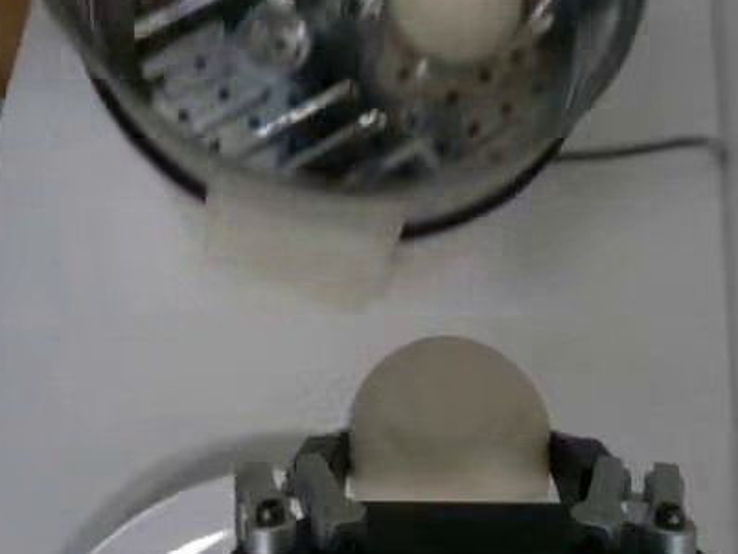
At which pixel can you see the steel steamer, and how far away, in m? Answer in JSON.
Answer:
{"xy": [343, 129], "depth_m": 0.339}

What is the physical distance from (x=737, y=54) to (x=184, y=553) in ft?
2.039

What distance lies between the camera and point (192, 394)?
440 mm

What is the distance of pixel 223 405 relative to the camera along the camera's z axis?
44.0cm

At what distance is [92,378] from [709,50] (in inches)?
23.76

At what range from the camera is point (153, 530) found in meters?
0.395

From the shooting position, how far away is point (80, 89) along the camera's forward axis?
493 mm

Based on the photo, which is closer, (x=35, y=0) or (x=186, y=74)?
(x=186, y=74)

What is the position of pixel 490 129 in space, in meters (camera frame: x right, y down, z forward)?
(0.070, -0.084, 0.343)

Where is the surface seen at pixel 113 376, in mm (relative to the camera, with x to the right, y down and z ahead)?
(-180, 71, 439)

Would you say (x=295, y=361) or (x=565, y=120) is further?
(x=295, y=361)

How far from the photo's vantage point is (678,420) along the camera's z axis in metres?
0.460

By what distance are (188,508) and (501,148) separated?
30.2 centimetres

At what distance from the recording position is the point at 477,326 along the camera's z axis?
1.535 ft

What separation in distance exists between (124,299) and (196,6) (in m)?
0.213

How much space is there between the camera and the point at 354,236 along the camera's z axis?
26.6cm

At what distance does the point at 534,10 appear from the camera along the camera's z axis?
0.358 meters

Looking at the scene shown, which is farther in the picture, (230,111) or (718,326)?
(718,326)
